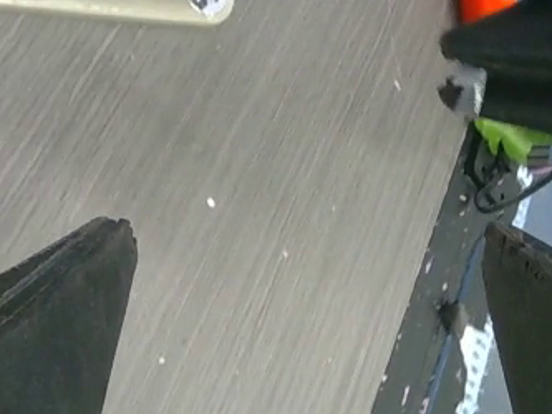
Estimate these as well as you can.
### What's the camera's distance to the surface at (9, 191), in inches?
10.6

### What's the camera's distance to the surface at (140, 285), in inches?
12.3

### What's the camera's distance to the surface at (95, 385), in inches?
5.0

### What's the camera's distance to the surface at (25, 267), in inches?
4.4

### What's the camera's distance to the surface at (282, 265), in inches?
14.9

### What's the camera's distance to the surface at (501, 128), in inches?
21.0

